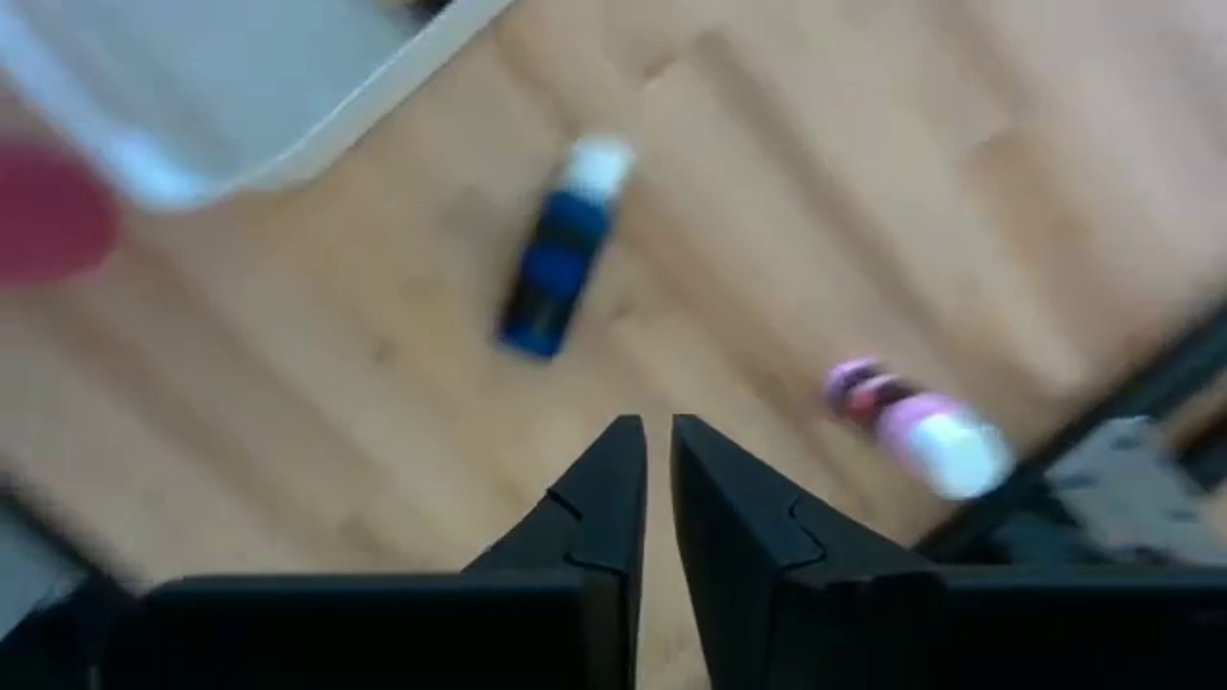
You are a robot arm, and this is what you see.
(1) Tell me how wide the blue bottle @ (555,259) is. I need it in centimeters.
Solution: It measures about 3.0 cm.
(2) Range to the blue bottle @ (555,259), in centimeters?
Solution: The depth is 27.2 cm.
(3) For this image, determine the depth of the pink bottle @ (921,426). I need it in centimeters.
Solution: Estimated at 24.0 cm.
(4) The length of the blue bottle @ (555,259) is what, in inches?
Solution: It measures roughly 3.9 in.
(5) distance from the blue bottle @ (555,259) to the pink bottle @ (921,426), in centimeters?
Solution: Just about 16.3 cm.
